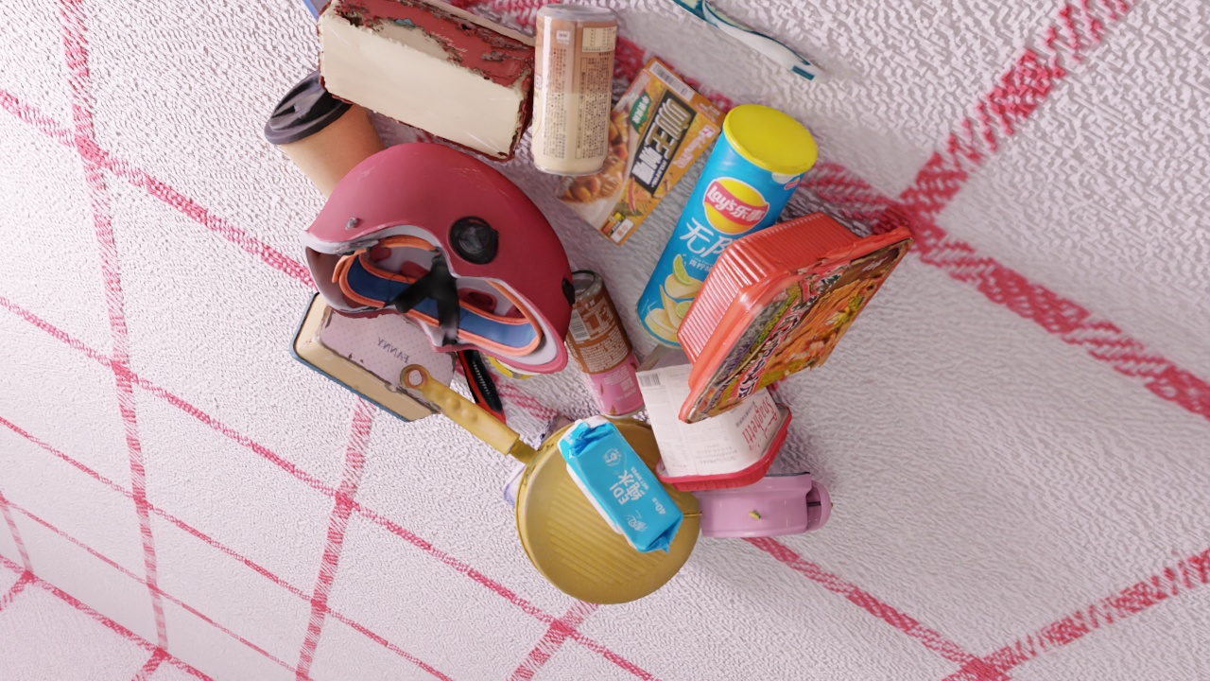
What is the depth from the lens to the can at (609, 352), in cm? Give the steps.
Opposite edges: (572, 272), (632, 415)
Actual span across the line of sight: about 14.9 cm
Span in pixels = sqrt((632 - 572)^2 + (415 - 272)^2) = 155 px
Focal length: about 870 px
Distance from the camera = focal length * actual span / span in pixels = 870 * 14.9 / 155 = 83.6 cm
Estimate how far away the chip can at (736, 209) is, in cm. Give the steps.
Opposite edges: (787, 116), (645, 331)
Actual span across the line of sight: about 20.6 cm
Span in pixels = sqrt((787 - 645)^2 + (331 - 116)^2) = 258 px
Distance from the camera = focal length * actual span / span in pixels = 870 * 20.6 / 258 = 69.5 cm
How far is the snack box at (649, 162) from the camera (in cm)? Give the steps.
Opposite edges: (691, 87), (584, 219)
Actual span across the line of sight: about 13.7 cm
Span in pixels = sqrt((691 - 584)^2 + (219 - 87)^2) = 170 px
Distance from the camera = focal length * actual span / span in pixels = 870 * 13.7 / 170 = 70.1 cm
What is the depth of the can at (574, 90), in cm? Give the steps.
Opposite edges: (577, 4), (571, 176)
Actual span across the line of sight: about 12.8 cm
Span in pixels = sqrt((577 - 571)^2 + (176 - 4)^2) = 172 px
Distance from the camera = focal length * actual span / span in pixels = 870 * 12.8 / 172 = 64.7 cm
